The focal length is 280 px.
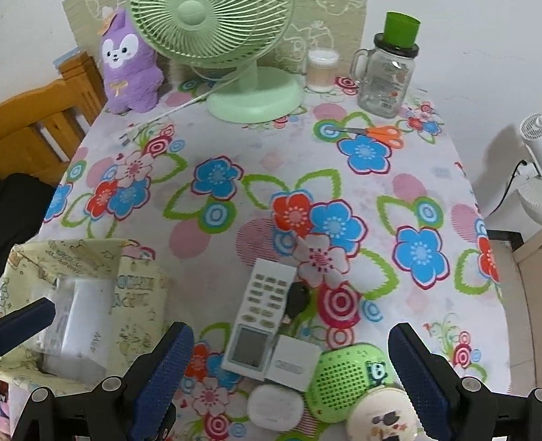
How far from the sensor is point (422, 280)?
29.1cm

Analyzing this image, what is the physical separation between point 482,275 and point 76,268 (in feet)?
1.667

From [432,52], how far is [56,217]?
77.6 cm

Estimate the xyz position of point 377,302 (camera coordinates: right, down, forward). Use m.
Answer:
(0.117, 0.089, 0.282)

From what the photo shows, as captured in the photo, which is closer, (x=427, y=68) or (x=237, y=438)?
(x=237, y=438)

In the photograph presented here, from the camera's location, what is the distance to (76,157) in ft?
1.463

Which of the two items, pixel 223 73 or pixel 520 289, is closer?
pixel 223 73

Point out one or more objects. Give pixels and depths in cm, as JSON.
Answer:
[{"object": "green speaker", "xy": [347, 381], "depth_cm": 23.7}, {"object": "white square box", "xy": [293, 363], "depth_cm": 23.0}, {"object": "white remote", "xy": [263, 318], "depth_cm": 26.3}, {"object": "white rounded case", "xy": [275, 406], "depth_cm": 21.7}, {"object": "swab jar", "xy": [322, 70], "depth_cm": 44.5}, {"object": "cream round case", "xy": [383, 427], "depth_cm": 20.0}]

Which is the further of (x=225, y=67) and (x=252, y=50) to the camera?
(x=225, y=67)

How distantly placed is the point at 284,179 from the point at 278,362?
0.235 meters

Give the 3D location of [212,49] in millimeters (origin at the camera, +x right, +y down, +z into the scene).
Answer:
(-76, -216, 300)

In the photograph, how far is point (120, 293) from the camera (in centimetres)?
20.3

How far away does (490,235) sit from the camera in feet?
3.477

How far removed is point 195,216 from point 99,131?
1.132 feet

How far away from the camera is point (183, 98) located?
50.3 centimetres

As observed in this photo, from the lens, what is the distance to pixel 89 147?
1.493 ft

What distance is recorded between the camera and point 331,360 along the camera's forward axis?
0.811 ft

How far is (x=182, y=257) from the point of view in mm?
323
